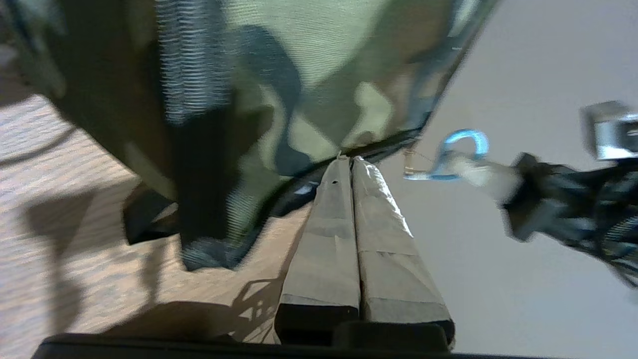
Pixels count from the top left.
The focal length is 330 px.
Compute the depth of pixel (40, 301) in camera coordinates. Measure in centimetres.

The depth is 31.2 cm.

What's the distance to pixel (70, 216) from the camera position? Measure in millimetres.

Maybe 295 mm.

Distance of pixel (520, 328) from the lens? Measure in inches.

The depth is 29.0 in.

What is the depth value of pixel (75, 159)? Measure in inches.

About 10.8 in from the camera.

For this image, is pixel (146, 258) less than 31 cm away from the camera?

Nope.

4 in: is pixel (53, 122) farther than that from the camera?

Yep.

